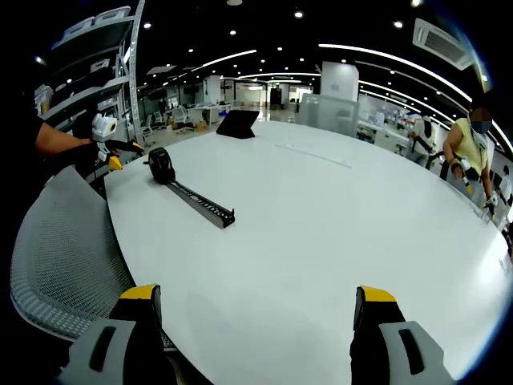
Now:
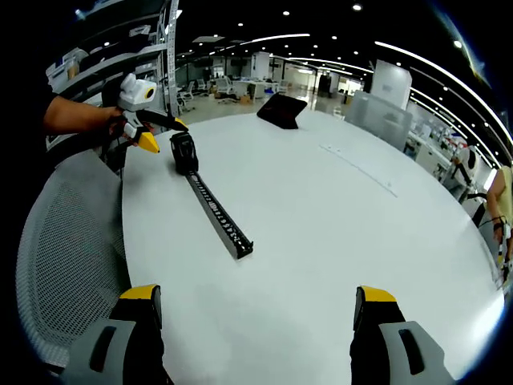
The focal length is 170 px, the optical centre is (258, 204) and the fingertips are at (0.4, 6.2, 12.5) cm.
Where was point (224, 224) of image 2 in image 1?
[207, 207]
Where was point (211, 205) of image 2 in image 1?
[192, 198]
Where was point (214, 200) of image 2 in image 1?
[194, 194]
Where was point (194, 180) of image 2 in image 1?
[174, 185]
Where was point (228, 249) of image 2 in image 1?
[214, 224]
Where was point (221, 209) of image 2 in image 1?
[202, 198]
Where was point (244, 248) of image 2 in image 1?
[227, 217]
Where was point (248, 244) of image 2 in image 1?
[230, 213]
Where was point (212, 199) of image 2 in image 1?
[192, 193]
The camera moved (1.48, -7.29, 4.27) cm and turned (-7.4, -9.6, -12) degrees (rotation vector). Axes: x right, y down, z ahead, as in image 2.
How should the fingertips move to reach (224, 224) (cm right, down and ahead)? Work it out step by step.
Match in image 1: (207, 207)
Lens distortion: small
Corrected for the turn = (207, 207) rotated by (7.4, 9.6, 12) degrees = (239, 178)
Parallax in y = 178 - 224 = -46 px
Pixels from centre = 178 - 204 = -26 px
Depth = (focal length · move down - pixels from centre · move ahead) / parallax = (170 · (-7.29) - (-26) · 4.27) / (-46) = (-1239.3 - (-111.02)) / (-46) = -1128.28 / (-46) = 24.5 cm
Right of the camera ≈ -5.1 cm
Down from the camera ≈ 3.0 cm
From the fingertips = (right, down, depth) - fingertips = (-5.1, 3.0, 24.5) - (0.4, 6.2, 12.5) = (-5.5, -3.2, 12.0) cm
Would closing now pinch that exact spot? no
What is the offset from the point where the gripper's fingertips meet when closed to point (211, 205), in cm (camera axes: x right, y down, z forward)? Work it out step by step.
Match in image 1: (192, 198)
Lens distortion: small
Corrected for the turn = (192, 198) rotated by (7.4, 9.6, 12) degrees = (227, 166)
Parallax in y = 166 - 205 = -39 px
Pixels from centre = 166 - 204 = -38 px
Depth = (focal length · move down - pixels from centre · move ahead) / parallax = (170 · (-7.29) - (-38) · 4.27) / (-39) = (-1239.3 - (-162.26)) / (-39) = -1077.04 / (-39) = 27.6 cm
Right of the camera ≈ -8.0 cm
Down from the camera ≈ 0.2 cm
From the fingertips = (right, down, depth) - fingertips = (-8.0, 0.2, 27.6) - (0.4, 6.2, 12.5) = (-8.4, -6.0, 15.1) cm
Would closing now pinch that exact spot? no
